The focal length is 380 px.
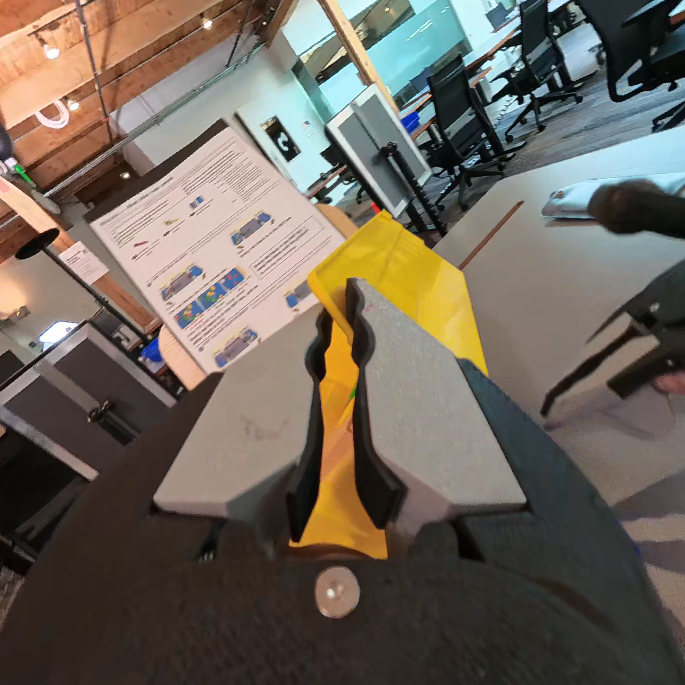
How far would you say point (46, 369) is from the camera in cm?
77.3

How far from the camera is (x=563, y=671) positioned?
4.5cm

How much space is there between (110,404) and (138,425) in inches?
3.31

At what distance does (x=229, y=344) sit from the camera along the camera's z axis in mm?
547

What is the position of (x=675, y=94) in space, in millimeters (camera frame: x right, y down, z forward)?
(2151, -1613, 2400)

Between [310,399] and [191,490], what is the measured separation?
1.16 inches

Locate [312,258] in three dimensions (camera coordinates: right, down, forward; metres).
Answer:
(-0.046, -0.130, 0.570)

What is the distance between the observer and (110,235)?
23.37 inches

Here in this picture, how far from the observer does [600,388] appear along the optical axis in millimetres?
264

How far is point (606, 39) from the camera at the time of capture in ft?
5.64

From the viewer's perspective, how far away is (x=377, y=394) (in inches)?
3.43

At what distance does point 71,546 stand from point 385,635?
0.159 ft

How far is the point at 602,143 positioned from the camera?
2557 millimetres

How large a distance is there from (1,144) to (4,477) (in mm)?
3713

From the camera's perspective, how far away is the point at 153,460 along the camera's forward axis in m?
0.07

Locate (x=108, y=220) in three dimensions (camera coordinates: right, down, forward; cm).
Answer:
(-37.8, -19.8, 60.2)

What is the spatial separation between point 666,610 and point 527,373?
0.26 m

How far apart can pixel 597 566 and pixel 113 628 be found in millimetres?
66
